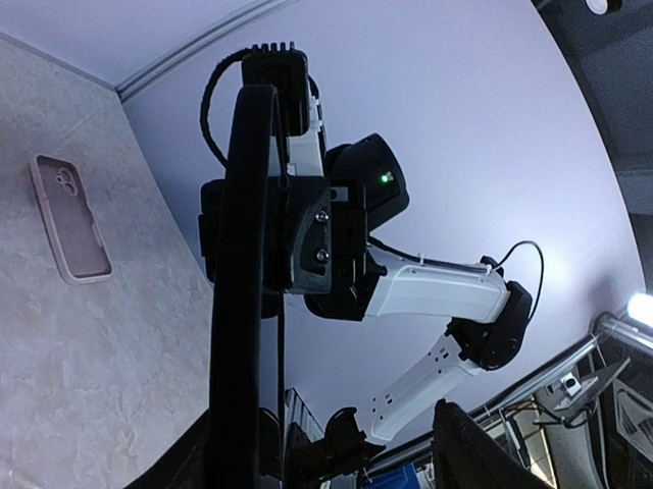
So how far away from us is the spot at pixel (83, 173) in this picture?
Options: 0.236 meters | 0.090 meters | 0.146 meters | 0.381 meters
0.381 meters
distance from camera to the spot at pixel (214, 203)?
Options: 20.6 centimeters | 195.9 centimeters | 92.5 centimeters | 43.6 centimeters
20.6 centimeters
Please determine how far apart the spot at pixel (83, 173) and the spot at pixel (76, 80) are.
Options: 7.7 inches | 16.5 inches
7.7 inches
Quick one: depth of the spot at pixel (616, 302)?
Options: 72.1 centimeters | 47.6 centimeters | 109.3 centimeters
72.1 centimeters
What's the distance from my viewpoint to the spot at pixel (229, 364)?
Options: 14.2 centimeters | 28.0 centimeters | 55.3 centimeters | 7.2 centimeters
7.2 centimeters
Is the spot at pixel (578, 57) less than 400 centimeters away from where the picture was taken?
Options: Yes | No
Yes
